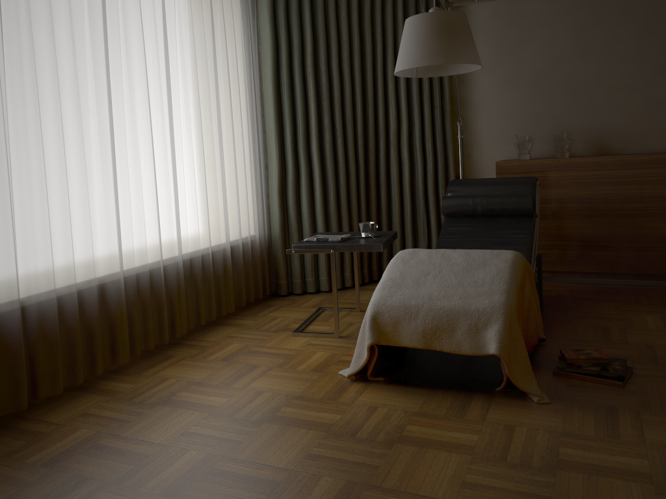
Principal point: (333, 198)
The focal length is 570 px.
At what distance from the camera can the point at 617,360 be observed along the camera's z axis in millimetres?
2511

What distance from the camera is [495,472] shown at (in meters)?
1.77

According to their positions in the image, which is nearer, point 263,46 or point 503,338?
point 503,338

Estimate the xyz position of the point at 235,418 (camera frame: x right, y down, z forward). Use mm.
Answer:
(-380, 862, 2246)

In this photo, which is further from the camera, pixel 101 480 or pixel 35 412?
pixel 35 412

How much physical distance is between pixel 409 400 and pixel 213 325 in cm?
161

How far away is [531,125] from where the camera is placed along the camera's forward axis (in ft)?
14.9

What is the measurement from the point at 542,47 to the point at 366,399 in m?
3.27

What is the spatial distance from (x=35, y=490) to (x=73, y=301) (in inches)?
35.7

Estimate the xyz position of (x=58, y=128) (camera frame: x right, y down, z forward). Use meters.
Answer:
(-1.20, -0.30, 2.52)

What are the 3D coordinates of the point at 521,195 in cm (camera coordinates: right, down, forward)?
(115, -2, 351)

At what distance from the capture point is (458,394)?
2354mm

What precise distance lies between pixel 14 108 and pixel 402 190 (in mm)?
2883

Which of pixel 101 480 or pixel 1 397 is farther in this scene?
pixel 1 397

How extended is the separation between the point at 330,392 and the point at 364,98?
2519mm

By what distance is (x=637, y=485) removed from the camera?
1665 millimetres

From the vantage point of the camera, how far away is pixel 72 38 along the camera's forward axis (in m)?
2.59

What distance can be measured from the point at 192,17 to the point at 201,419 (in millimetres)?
2319

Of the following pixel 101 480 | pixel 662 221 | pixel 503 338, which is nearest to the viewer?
pixel 101 480

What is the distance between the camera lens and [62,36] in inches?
102

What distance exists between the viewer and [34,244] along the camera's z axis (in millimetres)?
2413

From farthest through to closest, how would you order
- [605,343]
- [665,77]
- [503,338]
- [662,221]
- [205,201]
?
1. [665,77]
2. [662,221]
3. [205,201]
4. [605,343]
5. [503,338]

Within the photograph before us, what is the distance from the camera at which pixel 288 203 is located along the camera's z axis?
4163mm
